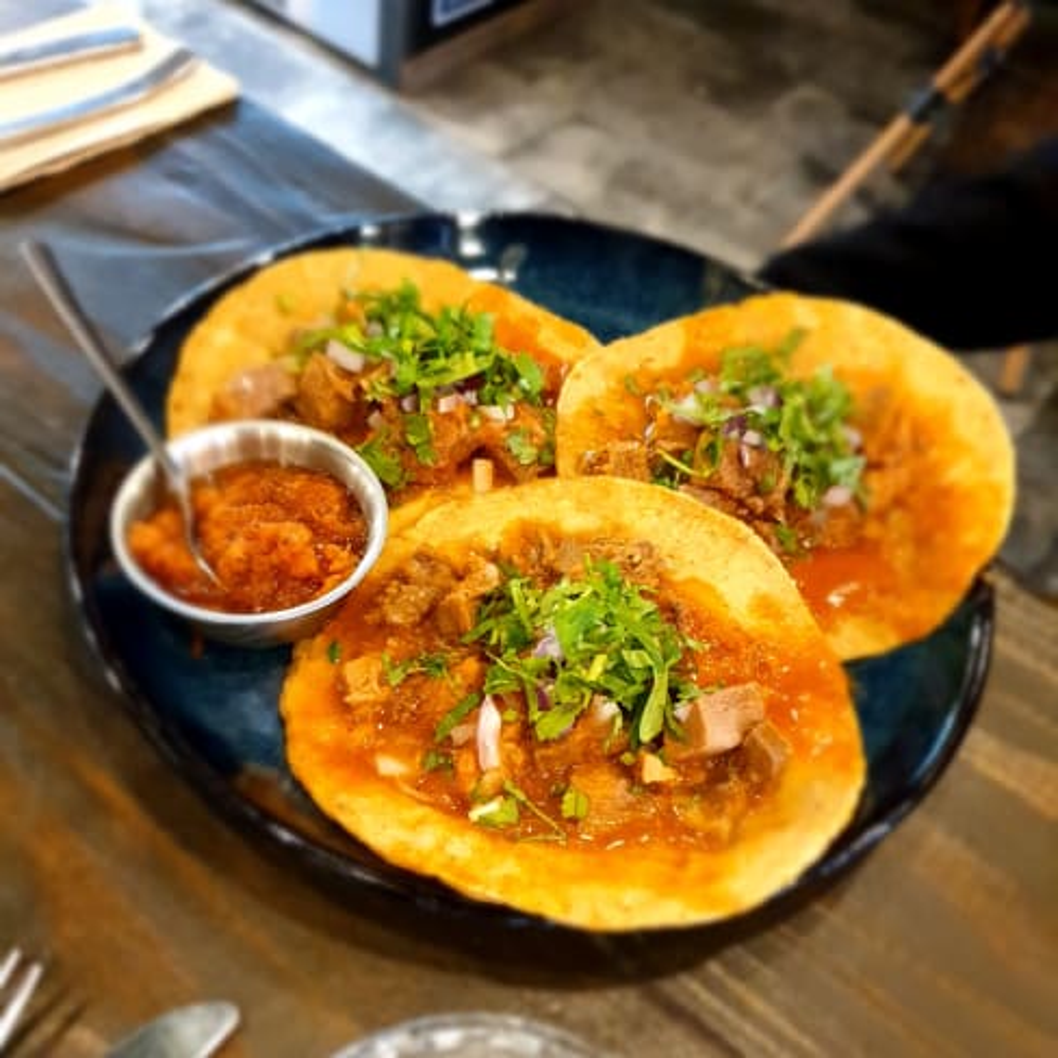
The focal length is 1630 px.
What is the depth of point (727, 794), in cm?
42.5
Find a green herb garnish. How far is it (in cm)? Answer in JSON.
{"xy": [584, 651], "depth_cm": 43.2}
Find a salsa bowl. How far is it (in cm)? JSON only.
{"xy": [230, 456], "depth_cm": 41.5}
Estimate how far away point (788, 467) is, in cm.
45.9
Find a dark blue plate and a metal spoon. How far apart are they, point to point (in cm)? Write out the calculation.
Dark blue plate: at (243, 684), depth ~ 44.3 cm
Metal spoon: at (115, 389), depth ~ 40.4 cm
Gap across the image ~ 8.1 cm
Depth gap = 44.3 - 40.4 = 3.9 cm
Straight-line distance = sqrt(gap across the image**2 + depth gap**2) = sqrt(8.1**2 + 3.9**2) = 9.0 cm
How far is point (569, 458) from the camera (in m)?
0.430
